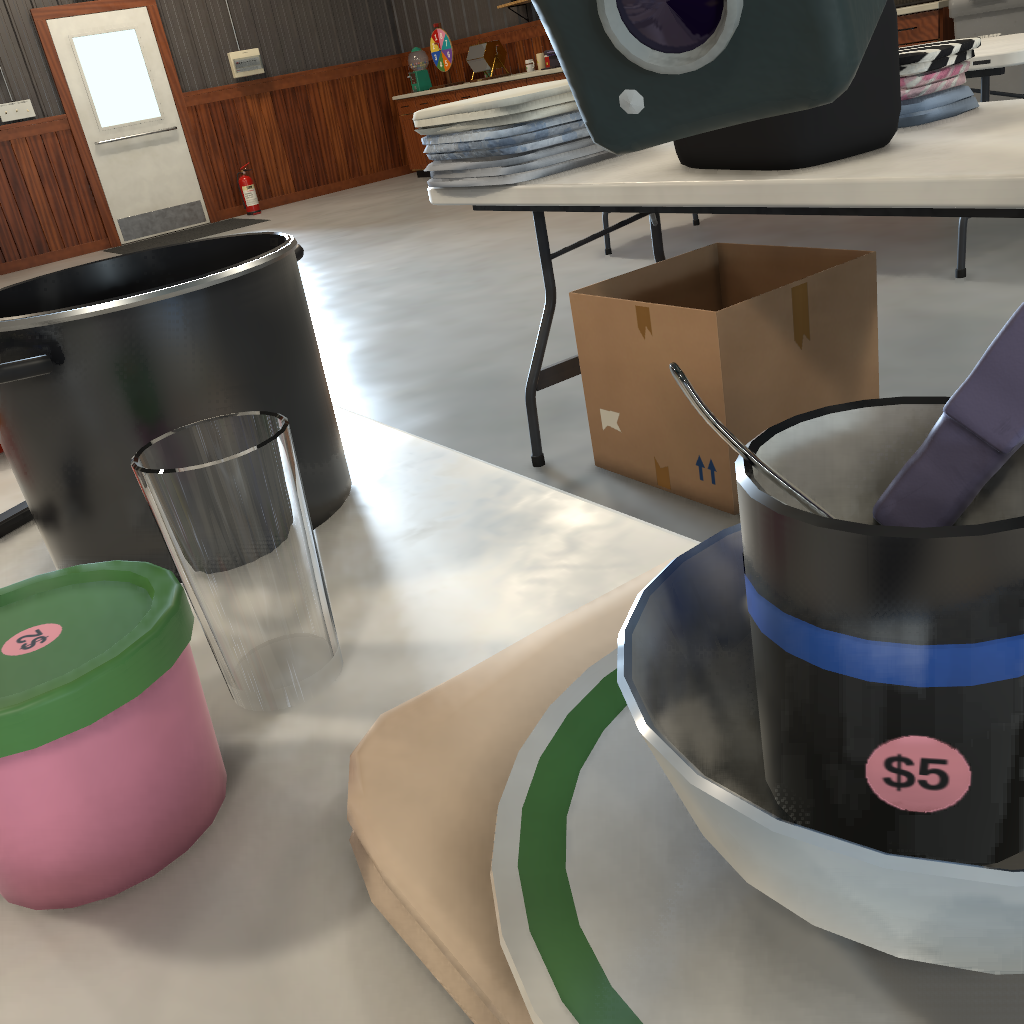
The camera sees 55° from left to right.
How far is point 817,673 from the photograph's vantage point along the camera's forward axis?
22.1 cm

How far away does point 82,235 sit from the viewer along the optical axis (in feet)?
31.948

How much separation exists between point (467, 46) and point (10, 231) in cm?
487.3

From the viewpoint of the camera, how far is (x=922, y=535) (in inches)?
7.58

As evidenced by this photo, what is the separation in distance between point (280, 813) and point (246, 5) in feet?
37.402

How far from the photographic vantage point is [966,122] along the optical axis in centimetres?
178.8

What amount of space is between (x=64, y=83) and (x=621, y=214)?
6.237 m

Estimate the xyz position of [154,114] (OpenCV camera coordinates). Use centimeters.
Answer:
(-357.6, -397.6, 980.4)

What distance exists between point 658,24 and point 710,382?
204.8 centimetres

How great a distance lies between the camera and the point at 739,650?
30.5 centimetres

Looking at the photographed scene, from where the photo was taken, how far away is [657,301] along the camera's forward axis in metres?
2.531

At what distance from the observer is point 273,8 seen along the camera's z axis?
10263mm

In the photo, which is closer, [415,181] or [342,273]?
[342,273]

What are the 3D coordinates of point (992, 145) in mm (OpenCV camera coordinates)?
(739, -564, 1508)

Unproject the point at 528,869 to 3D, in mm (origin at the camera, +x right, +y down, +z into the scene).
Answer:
(5, 99, 271)

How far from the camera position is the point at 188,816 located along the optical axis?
371mm

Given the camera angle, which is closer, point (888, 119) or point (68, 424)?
point (68, 424)

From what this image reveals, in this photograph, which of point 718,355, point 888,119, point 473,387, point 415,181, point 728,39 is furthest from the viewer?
point 415,181

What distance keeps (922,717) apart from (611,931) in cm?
9.9

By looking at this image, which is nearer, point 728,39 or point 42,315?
point 728,39

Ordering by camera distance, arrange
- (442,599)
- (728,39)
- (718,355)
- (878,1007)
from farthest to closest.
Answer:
1. (718,355)
2. (442,599)
3. (878,1007)
4. (728,39)

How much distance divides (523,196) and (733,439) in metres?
2.033

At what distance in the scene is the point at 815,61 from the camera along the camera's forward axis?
0.075 meters
